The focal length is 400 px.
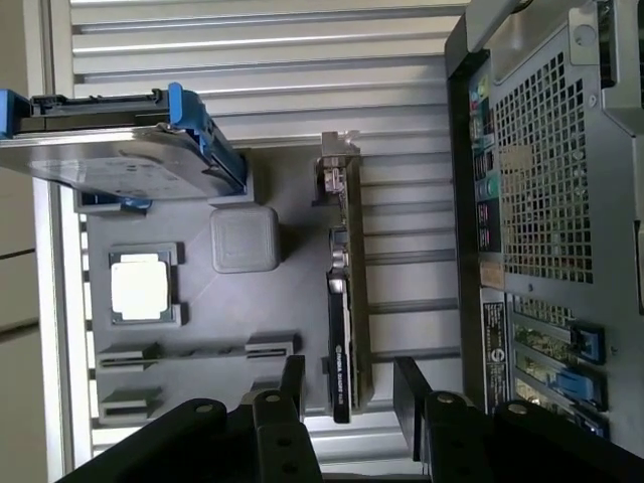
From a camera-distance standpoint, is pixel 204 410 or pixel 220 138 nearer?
pixel 204 410

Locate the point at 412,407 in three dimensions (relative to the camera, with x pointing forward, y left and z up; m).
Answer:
(0.124, -0.028, -0.050)

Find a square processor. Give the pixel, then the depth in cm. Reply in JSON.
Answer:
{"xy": [140, 288], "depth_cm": 29.6}

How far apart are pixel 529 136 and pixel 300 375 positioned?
0.182 meters

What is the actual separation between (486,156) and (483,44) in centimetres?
7.1

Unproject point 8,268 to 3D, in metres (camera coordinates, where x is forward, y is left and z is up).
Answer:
(1.187, 0.948, -0.068)

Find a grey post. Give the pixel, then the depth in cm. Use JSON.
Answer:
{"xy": [245, 238], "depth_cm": 17.4}

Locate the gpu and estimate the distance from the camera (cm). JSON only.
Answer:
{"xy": [340, 302], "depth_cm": 23.8}

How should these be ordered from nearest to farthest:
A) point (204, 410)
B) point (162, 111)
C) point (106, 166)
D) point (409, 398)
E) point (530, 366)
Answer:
point (204, 410) < point (409, 398) < point (162, 111) < point (106, 166) < point (530, 366)

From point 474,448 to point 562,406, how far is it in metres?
0.149

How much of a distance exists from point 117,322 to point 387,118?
0.263 m

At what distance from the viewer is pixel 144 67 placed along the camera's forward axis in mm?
320

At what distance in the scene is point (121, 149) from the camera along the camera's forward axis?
0.178 m

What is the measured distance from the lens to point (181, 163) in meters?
0.208

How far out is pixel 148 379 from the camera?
31.0 cm

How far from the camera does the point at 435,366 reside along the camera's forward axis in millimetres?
318

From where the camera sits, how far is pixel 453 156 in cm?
30.0

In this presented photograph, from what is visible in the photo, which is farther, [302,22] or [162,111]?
[302,22]

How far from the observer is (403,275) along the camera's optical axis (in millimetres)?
318

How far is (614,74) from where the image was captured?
16.4 cm
